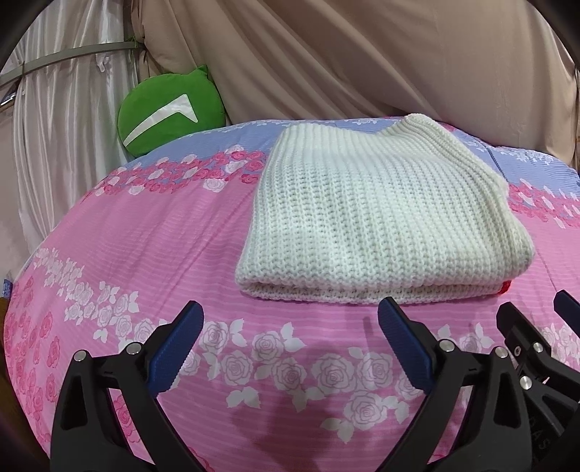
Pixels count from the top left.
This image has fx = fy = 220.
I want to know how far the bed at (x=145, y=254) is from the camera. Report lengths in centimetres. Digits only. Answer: 18.3
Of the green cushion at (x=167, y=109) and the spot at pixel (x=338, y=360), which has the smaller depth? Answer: spot at pixel (x=338, y=360)
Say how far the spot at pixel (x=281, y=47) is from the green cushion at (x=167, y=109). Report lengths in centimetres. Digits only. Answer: 32.7
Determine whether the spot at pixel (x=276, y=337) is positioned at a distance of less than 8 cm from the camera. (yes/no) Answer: No.
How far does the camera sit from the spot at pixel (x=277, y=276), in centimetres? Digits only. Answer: 12.5
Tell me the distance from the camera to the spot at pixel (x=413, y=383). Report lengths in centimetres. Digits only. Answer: 6.3
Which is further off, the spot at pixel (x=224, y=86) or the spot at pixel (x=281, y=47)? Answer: spot at pixel (x=224, y=86)
